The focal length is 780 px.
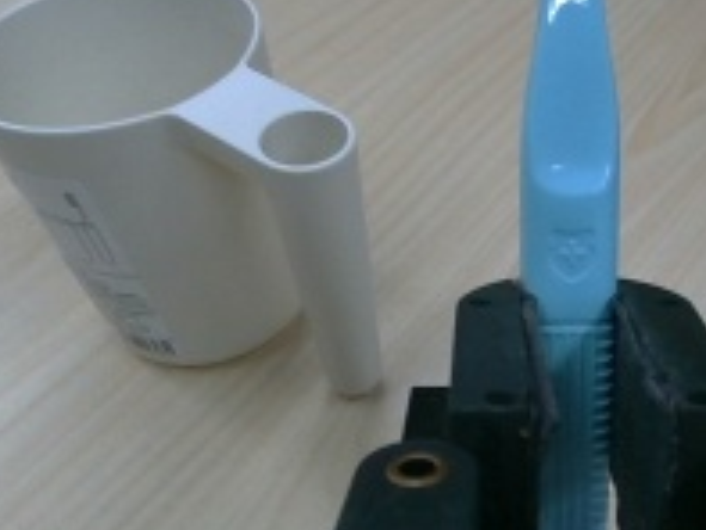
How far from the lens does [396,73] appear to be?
1.187ft

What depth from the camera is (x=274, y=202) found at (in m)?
0.188

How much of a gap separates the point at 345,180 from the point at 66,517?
12.9 centimetres

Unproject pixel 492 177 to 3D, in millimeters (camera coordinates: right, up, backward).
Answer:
(56, 35, -307)

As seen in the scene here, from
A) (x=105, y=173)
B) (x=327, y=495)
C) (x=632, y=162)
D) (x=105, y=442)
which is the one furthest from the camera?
(x=632, y=162)

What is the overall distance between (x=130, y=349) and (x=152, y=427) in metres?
0.030

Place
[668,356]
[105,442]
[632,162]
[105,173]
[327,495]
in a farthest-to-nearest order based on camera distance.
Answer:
[632,162]
[105,442]
[327,495]
[105,173]
[668,356]

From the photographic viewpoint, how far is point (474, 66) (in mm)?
360

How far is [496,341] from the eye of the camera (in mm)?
86

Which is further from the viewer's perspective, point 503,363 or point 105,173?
point 105,173

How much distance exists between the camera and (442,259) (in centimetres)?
28.0

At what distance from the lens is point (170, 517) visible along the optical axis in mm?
229

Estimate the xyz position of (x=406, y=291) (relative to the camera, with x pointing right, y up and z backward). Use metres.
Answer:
(0.019, -0.009, -0.272)

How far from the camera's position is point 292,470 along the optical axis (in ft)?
0.762

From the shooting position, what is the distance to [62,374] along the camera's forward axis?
0.270 metres

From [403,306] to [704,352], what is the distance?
19.0 centimetres

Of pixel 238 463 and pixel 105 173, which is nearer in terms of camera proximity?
pixel 105 173

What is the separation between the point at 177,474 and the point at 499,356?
0.176 m

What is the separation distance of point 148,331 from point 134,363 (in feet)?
0.080

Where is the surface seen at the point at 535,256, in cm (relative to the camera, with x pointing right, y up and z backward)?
(2.3, 0.1, -9.5)

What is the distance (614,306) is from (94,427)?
0.650ft

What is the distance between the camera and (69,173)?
0.664 feet

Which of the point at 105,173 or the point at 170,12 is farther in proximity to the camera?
the point at 170,12
